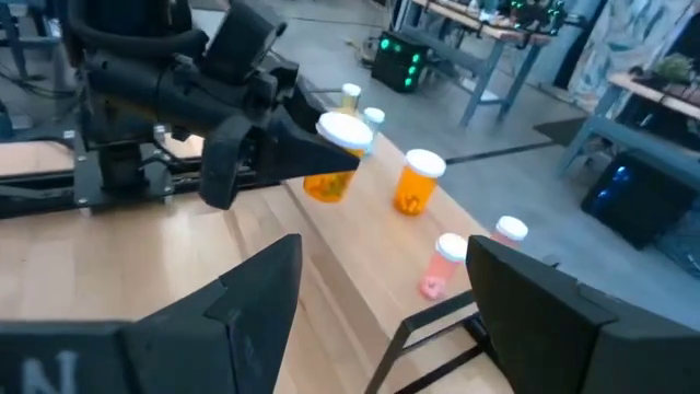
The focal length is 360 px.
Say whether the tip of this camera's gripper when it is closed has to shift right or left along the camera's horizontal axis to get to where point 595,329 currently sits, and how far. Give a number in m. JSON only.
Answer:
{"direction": "right", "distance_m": 0.031}

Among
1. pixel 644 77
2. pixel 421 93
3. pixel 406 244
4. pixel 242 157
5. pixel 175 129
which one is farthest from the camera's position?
pixel 421 93

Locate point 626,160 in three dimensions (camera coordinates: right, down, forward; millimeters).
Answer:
(1888, -224, 2356)

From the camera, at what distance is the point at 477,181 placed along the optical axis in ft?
8.298

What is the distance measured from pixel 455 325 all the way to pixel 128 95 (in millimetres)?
323

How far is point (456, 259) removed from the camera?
296 millimetres

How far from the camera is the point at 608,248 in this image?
2.196 meters

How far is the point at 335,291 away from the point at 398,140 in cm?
240.7

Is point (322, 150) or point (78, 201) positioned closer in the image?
point (322, 150)

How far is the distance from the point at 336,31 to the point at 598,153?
3.546 m

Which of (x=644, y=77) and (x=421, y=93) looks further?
(x=421, y=93)

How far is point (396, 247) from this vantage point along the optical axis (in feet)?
1.200

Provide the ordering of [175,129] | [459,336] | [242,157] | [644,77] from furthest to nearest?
1. [644,77]
2. [459,336]
3. [175,129]
4. [242,157]

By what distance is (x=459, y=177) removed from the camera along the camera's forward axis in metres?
2.520

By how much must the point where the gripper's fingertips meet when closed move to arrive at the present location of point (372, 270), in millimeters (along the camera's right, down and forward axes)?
(13, 55, 225)

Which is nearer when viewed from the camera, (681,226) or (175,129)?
(175,129)

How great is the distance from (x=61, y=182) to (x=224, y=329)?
23.85 inches

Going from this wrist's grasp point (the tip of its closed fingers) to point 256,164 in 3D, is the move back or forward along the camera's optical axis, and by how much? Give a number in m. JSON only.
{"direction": "forward", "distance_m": 0.155}

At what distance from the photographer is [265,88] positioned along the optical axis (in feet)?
0.896

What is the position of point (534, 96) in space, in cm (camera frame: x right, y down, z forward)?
(246.8, -127.6, 461.7)

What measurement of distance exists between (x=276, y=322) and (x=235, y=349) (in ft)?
0.075

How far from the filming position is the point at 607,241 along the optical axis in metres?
2.265

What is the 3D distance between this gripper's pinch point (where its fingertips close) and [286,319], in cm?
3.4

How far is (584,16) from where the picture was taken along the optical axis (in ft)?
13.608

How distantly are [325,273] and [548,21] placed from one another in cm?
389.5

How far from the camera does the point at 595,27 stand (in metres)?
3.996

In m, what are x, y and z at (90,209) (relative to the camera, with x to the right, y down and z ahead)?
(-0.362, 0.023, 0.490)
